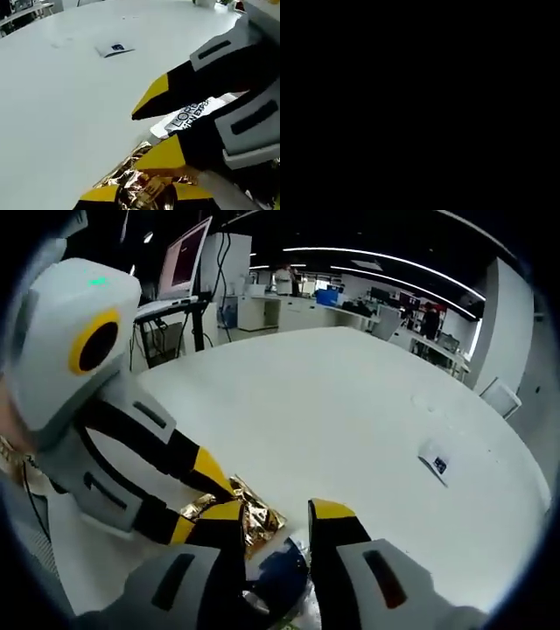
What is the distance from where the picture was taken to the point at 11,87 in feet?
0.753

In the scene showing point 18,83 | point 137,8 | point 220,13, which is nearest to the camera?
point 18,83

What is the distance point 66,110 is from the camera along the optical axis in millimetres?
186

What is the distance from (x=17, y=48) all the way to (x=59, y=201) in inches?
19.42

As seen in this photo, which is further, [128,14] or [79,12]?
[79,12]

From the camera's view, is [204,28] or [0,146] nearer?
[0,146]

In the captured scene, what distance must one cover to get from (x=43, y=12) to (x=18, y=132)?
311.5 cm

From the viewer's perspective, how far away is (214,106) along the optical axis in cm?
18.2

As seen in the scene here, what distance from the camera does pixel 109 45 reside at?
1.046 ft

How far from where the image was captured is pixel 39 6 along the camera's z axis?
5.889 ft

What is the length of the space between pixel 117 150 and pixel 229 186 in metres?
0.109

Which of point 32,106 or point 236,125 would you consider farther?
point 32,106

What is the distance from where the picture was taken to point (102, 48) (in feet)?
1.017

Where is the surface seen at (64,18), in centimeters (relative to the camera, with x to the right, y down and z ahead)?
(-32.3, -37.4, 58.3)

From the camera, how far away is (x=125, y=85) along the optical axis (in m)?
0.219

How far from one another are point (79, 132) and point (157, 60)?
0.574 ft

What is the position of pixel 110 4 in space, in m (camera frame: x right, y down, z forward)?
(-0.155, -0.531, 0.743)

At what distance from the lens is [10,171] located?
12.2 cm

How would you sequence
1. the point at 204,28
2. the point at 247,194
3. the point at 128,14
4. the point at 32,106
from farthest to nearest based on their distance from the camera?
1. the point at 128,14
2. the point at 204,28
3. the point at 32,106
4. the point at 247,194

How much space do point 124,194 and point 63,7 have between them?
283.2cm

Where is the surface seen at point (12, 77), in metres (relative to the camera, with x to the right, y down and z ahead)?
(-0.260, -0.060, 0.258)

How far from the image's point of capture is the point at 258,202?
97mm

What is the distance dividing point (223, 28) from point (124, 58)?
15.21 inches
